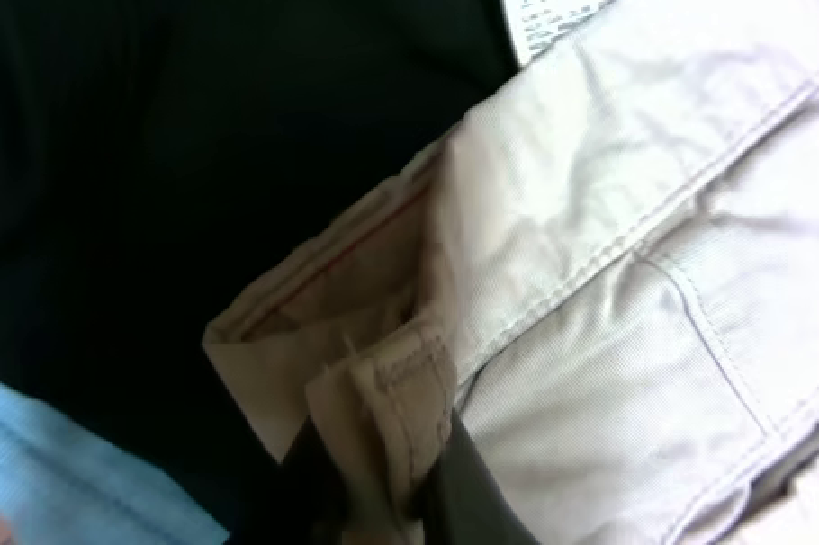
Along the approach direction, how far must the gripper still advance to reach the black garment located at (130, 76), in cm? 2.3 centimeters
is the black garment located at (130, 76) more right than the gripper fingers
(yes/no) No
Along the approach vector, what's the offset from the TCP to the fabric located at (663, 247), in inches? 0.8 inches
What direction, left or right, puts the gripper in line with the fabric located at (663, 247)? Right
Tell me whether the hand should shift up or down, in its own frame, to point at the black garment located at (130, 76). Up
